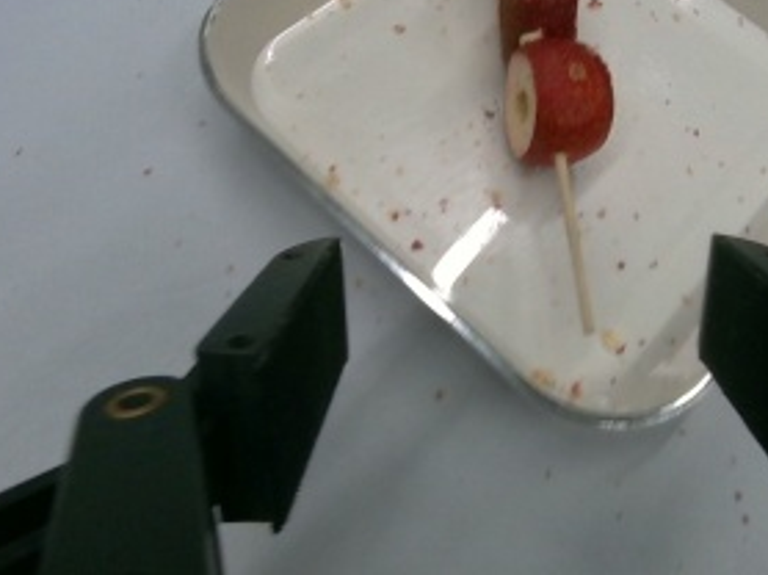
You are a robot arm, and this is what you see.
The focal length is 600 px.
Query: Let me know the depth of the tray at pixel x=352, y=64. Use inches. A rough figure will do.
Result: 7
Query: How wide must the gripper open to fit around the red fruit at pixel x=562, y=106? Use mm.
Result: 26
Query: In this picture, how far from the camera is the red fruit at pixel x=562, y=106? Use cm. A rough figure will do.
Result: 14
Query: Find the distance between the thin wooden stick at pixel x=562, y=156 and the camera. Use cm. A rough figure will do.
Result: 14
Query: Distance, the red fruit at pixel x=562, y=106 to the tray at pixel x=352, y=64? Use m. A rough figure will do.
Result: 0.06
